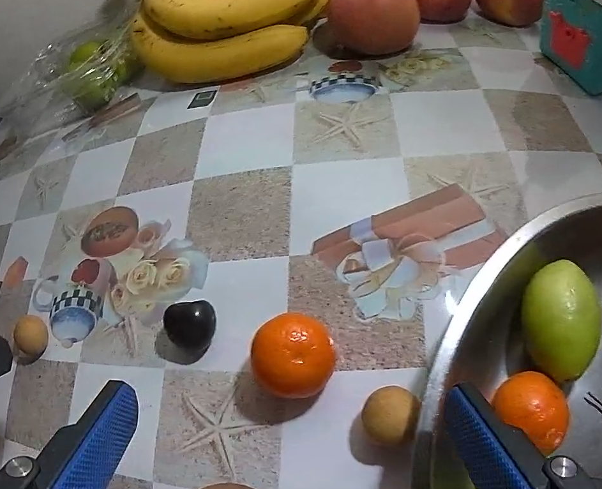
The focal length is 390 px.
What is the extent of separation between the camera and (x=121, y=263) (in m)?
0.236

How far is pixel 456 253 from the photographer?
190mm

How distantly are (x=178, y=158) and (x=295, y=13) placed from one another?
154mm

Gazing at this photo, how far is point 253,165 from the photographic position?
0.809ft

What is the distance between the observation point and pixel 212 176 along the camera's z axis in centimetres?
25.1

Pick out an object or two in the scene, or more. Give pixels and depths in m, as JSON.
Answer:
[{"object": "dark plum", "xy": [191, 323], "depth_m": 0.181}, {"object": "table", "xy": [239, 208], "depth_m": 0.233}, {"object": "tangerine", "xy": [293, 355], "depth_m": 0.152}]

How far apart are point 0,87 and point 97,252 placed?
46.0 cm

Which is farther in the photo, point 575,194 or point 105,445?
point 575,194

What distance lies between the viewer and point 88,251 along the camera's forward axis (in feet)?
0.818

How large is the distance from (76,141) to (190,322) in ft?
0.843

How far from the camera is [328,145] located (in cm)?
24.2

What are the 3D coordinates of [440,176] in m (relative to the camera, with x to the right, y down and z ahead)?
(0.081, -0.040, 0.214)

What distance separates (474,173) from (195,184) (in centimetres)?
17.6

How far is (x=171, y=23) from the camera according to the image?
283 millimetres

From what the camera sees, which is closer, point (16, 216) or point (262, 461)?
point (262, 461)

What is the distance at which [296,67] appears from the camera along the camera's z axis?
0.300 metres

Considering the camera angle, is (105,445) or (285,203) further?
(285,203)

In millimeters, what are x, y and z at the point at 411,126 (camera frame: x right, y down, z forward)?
(71, -76, 237)
